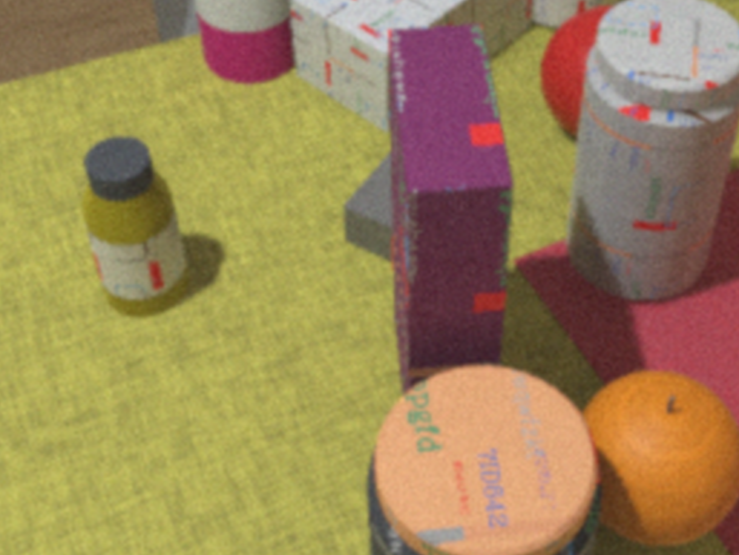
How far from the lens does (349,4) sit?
72.1 cm

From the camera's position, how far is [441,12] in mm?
714

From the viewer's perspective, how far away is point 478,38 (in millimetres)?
507

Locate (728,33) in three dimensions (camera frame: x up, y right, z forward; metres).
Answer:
(0.109, 0.161, 0.563)

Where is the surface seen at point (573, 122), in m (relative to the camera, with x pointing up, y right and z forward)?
(0.085, 0.112, 0.698)

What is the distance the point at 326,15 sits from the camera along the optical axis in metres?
0.715

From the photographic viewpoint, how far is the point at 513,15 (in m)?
0.774

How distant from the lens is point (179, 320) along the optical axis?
2.154ft

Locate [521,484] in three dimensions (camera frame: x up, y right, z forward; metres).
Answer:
(-0.075, 0.056, 0.476)

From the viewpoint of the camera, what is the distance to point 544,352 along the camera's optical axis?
63.7 cm

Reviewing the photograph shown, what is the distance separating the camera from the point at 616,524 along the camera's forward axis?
1.771 feet

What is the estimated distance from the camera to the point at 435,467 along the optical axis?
482 millimetres
